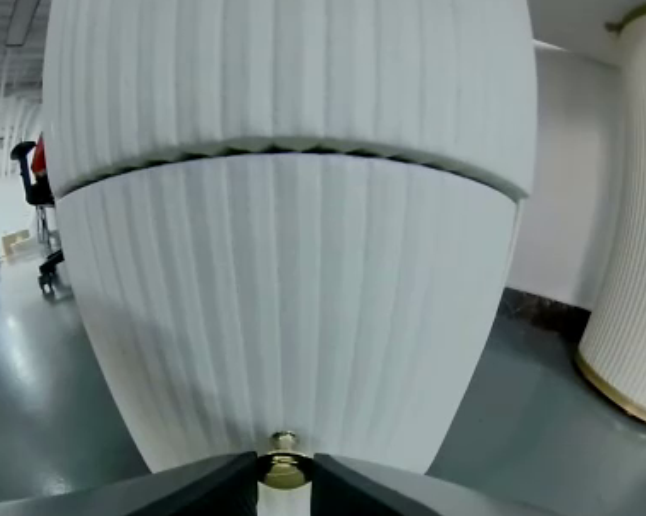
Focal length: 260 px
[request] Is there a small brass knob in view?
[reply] yes
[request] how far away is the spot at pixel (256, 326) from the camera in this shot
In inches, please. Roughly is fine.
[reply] approximately 4in
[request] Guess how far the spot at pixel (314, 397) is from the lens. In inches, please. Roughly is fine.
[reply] approximately 4in
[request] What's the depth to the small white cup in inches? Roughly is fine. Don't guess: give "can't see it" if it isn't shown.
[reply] can't see it
